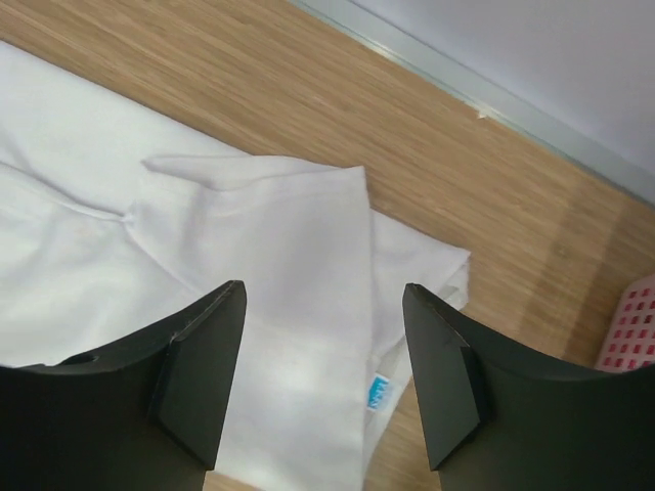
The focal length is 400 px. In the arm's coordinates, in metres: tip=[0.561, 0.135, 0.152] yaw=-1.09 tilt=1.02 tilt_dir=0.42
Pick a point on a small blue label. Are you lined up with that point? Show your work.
Small blue label: pixel (379, 391)
Spot straight below the gripper: (305, 298)
Error right in the picture ≈ 0.053 m
Error up in the picture ≈ -0.064 m
Picture right, in the arm's axes = (cos(yaw), sin(yaw)) = (cos(-1.09), sin(-1.09)) = (0.462, -0.887)
Picture up, in the arm's axes = (-sin(yaw), cos(yaw)) = (0.887, 0.462)
Move = error right × picture right + error up × picture up = 0.053 × (0.462, -0.887) + (-0.064) × (0.887, 0.462) = (-0.032, -0.077) m
New position = tip + move = (0.561, 0.135) + (-0.032, -0.077) = (0.529, 0.058) m
Distance to move = √((-0.032)² + (-0.077)²) = 0.083 m
Lined up (within 0.02 m)? 0.083 ≥ 0.02, so no
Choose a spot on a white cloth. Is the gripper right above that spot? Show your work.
White cloth: pixel (285, 225)
Spot straight below the gripper: (305, 298)
Error right in the picture ≈ -0.015 m
Error up in the picture ≈ 0.051 m
Picture right, in the arm's axes = (cos(yaw), sin(yaw)) = (cos(-1.09), sin(-1.09)) = (0.462, -0.887)
Picture up, in the arm's axes = (-sin(yaw), cos(yaw)) = (0.887, 0.462)
Move = error right × picture right + error up × picture up = -0.015 × (0.462, -0.887) + 0.051 × (0.887, 0.462) = (0.038, 0.037) m
New position = tip + move = (0.561, 0.135) + (0.038, 0.037) = (0.599, 0.172) m
Distance to move = √(0.038² + 0.037²) = 0.053 m
Lined up (within 0.02 m)? 0.053 ≥ 0.02, so no
